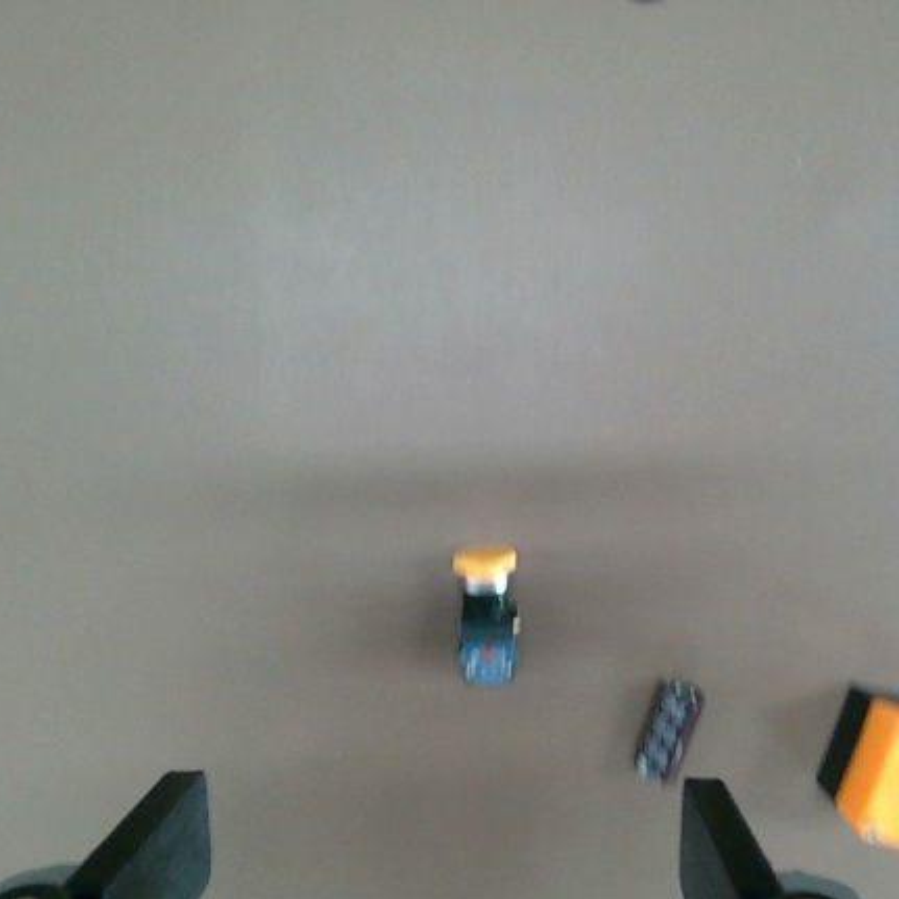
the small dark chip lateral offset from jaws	Right 119 mm.
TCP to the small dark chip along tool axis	342 mm.
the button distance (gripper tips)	334 mm.
